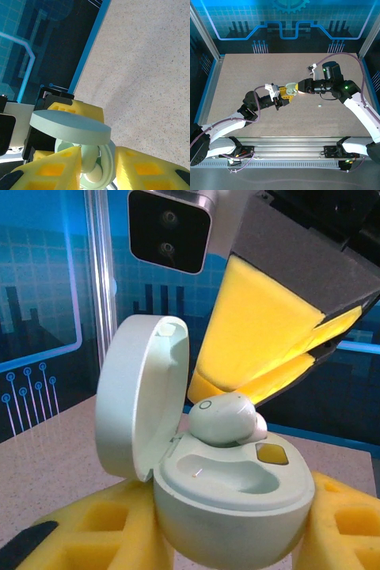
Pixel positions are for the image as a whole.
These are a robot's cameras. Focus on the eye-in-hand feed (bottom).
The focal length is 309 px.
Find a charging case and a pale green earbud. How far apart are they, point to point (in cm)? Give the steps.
Charging case: at (233, 499), depth: about 6.1 cm
Pale green earbud: at (220, 420), depth: about 8.8 cm
Difference across the image: about 1.3 cm
Depth difference = 8.8 - 6.1 = 2.7 cm
Straight-line distance = sqrt(difference across the image^2 + depth difference^2) = sqrt(1.3^2 + 2.7^2) = 3.0 cm
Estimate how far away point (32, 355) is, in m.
0.644
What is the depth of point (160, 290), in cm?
74.4
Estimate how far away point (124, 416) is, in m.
0.066
